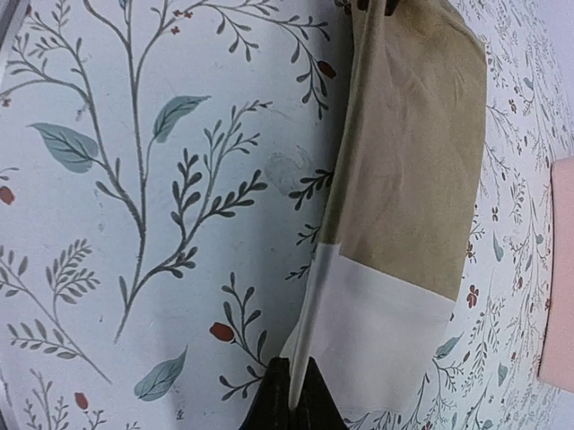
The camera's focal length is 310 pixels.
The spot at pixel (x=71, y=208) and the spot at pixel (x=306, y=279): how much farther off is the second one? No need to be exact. 0.04 m more distance.
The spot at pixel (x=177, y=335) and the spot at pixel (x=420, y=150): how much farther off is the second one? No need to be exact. 0.05 m more distance.
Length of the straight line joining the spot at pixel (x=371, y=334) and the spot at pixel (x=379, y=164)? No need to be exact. About 0.08 m.
